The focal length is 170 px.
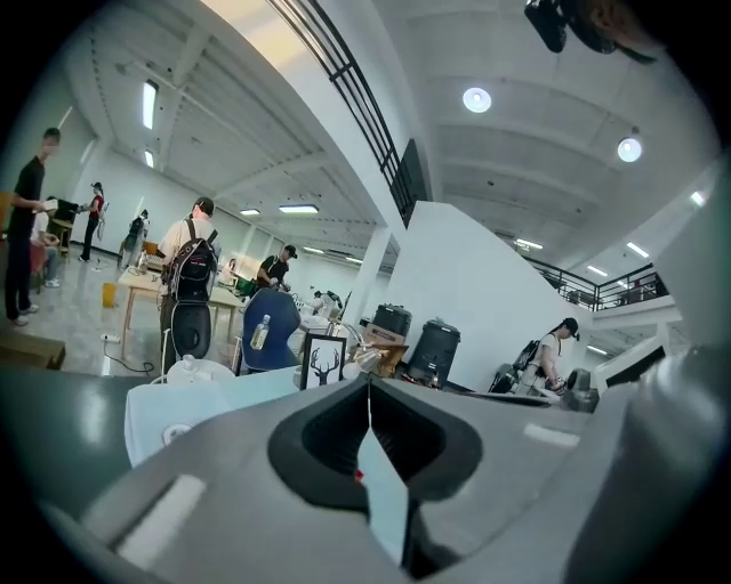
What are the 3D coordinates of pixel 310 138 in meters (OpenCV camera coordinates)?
(-0.685, -1.876, 1.604)

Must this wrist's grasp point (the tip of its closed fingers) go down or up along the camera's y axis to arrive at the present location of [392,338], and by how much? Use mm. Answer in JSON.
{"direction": "down", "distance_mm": 587}

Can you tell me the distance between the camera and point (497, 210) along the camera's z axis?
453.4 centimetres

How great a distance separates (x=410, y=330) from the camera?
9.832ft

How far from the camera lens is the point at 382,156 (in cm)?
228.7

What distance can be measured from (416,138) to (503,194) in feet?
10.264

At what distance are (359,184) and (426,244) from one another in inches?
72.55

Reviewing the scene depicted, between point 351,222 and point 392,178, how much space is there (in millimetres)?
1314

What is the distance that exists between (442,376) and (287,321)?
2.171 metres

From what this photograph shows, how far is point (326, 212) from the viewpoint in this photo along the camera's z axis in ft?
11.667

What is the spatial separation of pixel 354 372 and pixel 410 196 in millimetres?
4163

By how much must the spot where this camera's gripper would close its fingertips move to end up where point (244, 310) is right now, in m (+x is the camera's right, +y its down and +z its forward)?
(-0.810, 0.059, 0.886)

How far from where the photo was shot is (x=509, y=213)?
14.287 ft

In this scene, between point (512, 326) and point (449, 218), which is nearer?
point (512, 326)

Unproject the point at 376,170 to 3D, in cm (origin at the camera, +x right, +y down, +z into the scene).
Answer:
(12.5, -167.1, 203.8)

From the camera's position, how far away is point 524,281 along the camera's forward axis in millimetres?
2516

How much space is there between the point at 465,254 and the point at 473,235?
453mm

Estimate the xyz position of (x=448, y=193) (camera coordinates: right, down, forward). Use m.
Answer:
(2.670, -3.319, 4.904)

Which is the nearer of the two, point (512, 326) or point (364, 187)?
point (364, 187)

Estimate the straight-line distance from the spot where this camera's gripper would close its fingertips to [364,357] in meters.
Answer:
0.343

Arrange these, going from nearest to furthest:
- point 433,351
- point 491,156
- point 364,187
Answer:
point 364,187, point 433,351, point 491,156

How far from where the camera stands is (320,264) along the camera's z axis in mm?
5109

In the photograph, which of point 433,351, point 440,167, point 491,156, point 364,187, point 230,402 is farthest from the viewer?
point 440,167

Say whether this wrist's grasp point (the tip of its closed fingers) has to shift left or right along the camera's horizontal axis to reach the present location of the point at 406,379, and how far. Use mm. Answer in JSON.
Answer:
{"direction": "right", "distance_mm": 565}

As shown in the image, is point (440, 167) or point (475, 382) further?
point (440, 167)

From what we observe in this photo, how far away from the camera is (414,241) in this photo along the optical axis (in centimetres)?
333.4

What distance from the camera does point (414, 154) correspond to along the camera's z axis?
3279mm
